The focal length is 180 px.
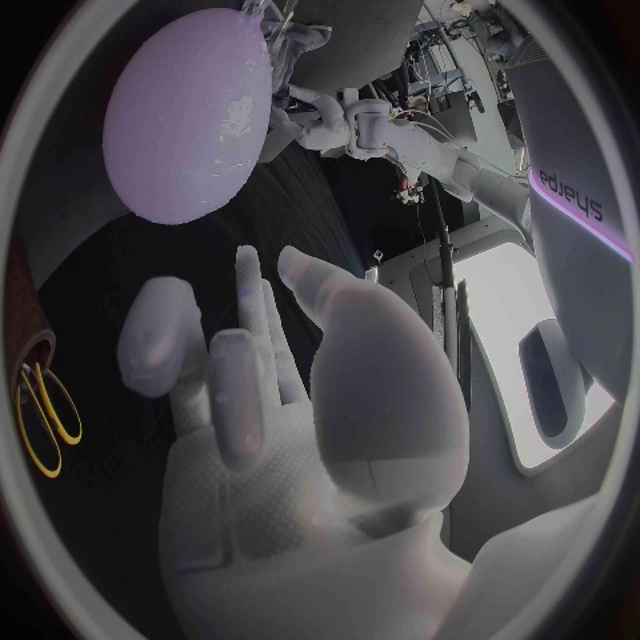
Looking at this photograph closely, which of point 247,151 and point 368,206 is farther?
point 368,206

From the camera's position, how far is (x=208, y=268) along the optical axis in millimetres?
681

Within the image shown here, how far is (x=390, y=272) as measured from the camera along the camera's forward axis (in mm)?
2722

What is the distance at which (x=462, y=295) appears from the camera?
0.487 metres

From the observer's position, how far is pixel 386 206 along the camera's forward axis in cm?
247.0

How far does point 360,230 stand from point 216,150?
3009mm

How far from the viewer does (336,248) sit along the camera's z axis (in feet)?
6.900

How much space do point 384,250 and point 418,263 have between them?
2.126 feet

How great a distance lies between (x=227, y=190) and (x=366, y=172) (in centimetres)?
287.4

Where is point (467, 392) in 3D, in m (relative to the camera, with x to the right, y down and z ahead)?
(0.409, 0.158, 0.365)

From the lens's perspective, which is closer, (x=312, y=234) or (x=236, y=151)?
(x=236, y=151)

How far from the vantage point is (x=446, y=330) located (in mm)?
521

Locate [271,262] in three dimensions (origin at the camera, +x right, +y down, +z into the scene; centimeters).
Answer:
(-27.1, -28.3, 105.5)

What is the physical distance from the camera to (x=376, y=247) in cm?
286.3

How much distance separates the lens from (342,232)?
2471 mm

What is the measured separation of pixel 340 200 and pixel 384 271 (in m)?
1.186

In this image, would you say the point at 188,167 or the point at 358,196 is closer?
the point at 188,167

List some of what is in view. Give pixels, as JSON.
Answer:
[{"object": "scissors", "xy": [43, 403]}, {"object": "balloon", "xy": [187, 114]}]
